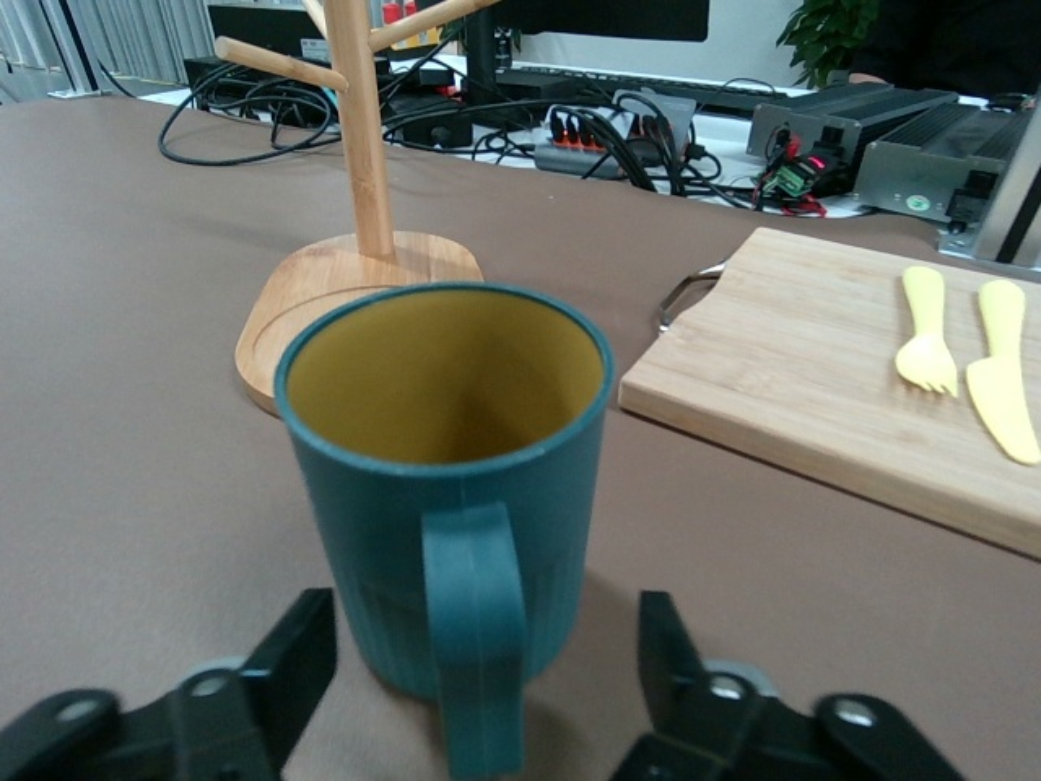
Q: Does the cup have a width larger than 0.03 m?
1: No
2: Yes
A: 2
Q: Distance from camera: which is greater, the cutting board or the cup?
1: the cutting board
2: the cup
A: 1
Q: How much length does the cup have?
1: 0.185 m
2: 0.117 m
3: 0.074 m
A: 2
